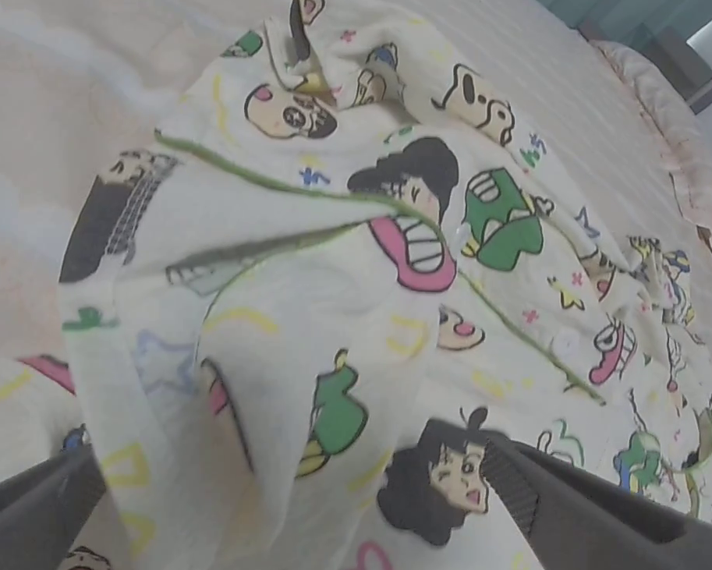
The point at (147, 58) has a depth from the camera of 14.9 centimeters.
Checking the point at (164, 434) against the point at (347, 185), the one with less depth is the point at (164, 434).
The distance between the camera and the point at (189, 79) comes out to 15.7 centimeters.
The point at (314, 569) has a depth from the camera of 10.8 centimeters.
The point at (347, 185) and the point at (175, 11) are 14.3 centimeters apart.
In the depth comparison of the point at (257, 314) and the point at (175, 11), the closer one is the point at (257, 314).
